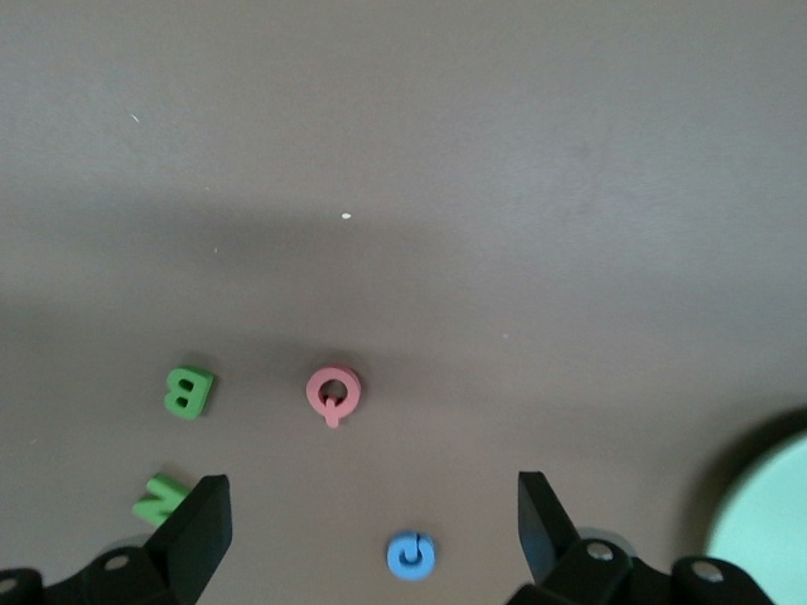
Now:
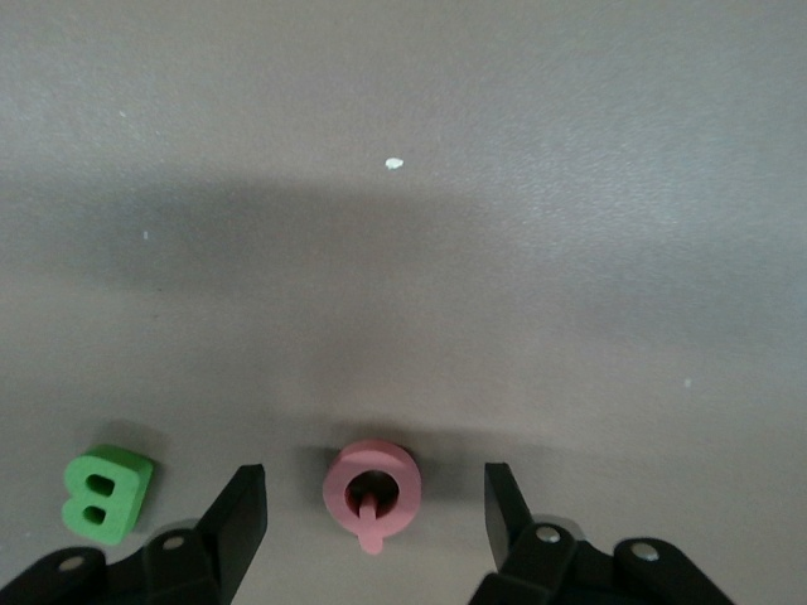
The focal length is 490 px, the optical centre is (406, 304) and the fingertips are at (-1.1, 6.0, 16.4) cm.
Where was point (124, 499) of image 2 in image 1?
[198, 394]
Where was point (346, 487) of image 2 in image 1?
[319, 387]
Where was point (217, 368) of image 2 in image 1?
[251, 323]
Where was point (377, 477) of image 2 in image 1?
[336, 383]
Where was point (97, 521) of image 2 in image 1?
[183, 405]
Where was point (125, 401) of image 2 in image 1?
[200, 340]
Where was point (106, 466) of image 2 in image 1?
[189, 375]
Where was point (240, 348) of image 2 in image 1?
[263, 312]
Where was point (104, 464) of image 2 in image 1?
[188, 373]
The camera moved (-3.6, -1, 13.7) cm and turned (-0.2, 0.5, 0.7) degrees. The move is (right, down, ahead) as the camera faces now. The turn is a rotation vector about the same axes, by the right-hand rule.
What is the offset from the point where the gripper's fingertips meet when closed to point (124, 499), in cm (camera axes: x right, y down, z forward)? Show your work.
Match in image 1: (198, 394)
Lens distortion: small
With the camera's turn undone = (198, 394) rotated by (0.2, -0.5, -0.7) degrees = (194, 395)
Shift in y = 395 - 499 = -104 px
Pixels from centre = 395 - 304 = 91 px
Depth = (focal length * move down - pixels from centre * move ahead) / shift = (490 * (-1) - 91 * 13.7) / (-104) = (-490 - 1246.7) / (-104) = -1736.7 / (-104) = 16.7 cm
Right of the camera ~ -9.8 cm
Down from the camera ~ 6.8 cm
From the fingertips = (right, down, depth) - fingertips = (-9.8, 6.8, 16.7) - (-1.1, 6.0, 16.4) = (-8.7, 0.8, 0.3) cm
Between the fingers? no
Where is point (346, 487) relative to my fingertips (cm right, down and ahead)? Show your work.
Match in image 1: (319, 387)
Lens distortion: small
With the camera's turn undone = (319, 387) rotated by (0.2, -0.5, -0.7) degrees = (316, 386)
Shift in y = 386 - 487 = -101 px
Pixels from centre = 386 - 304 = 82 px
Depth = (focal length * move down - pixels from centre * move ahead) / shift = (490 * (-1) - 82 * 13.7) / (-101) = (-490 - 1123.4) / (-101) = -1613.4 / (-101) = 16.0 cm
Right of the camera = (x - centre x) * depth / focal length = (346 - 406) * 16.0 / 490 = -2.0 cm
Down from the camera = (y - centre y) * depth / focal length = (487 - 304) * 16.0 / 490 = 6.0 cm
From the fingertips = (right, down, depth) - fingertips = (-2.0, 6.0, 16.0) - (-1.1, 6.0, 16.4) = (-0.9, 0.0, -0.4) cm
Between the fingers? yes
